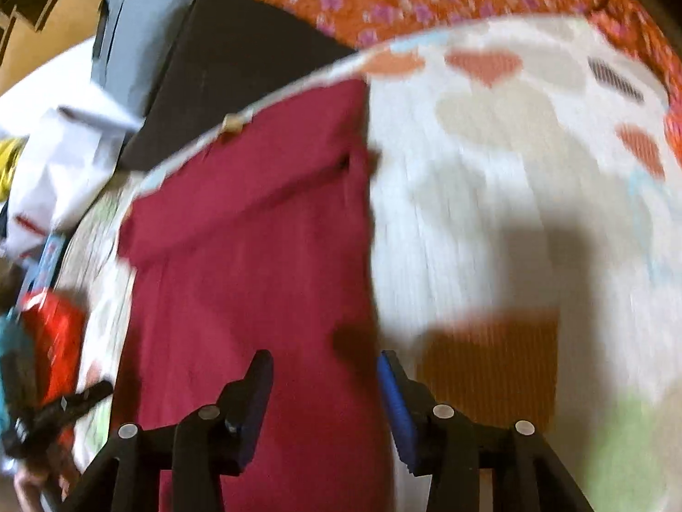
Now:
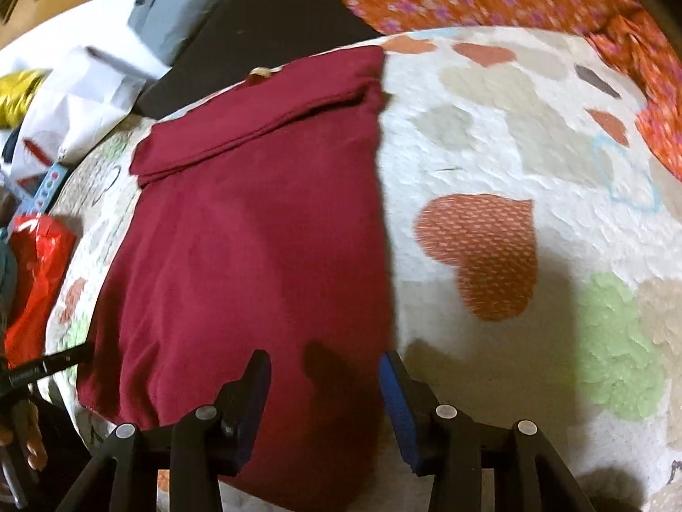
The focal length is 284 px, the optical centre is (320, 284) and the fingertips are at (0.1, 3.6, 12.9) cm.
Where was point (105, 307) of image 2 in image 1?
[123, 408]
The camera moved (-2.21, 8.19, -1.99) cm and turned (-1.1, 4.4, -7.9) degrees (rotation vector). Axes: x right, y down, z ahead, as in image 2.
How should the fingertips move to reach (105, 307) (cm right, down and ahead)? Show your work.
Match in image 1: (123, 408)
Lens distortion: too large to triangulate
Estimated depth ≈ 24.9 cm
Right of the camera ≈ -24.0 cm
Down from the camera ≈ 2.6 cm
From the fingertips = (right, down, depth) - fingertips = (-24.0, 2.6, 24.9) - (0.1, 3.6, 12.9) = (-24.1, -1.0, 12.0) cm
Is that point where the fingertips would close? no
